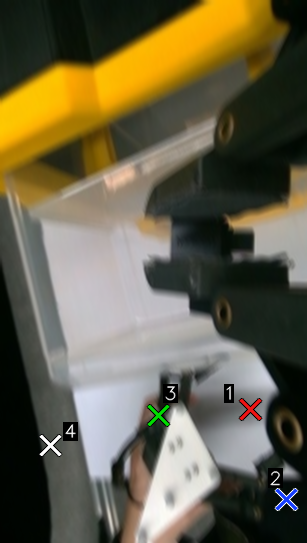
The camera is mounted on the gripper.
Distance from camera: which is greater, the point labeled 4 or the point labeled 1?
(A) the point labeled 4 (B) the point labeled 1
(A) the point labeled 4
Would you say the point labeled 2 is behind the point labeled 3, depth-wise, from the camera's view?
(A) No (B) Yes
(B) Yes
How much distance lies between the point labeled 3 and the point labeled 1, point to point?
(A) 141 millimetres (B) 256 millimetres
(A) 141 millimetres
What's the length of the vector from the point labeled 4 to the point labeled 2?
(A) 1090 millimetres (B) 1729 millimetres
(A) 1090 millimetres
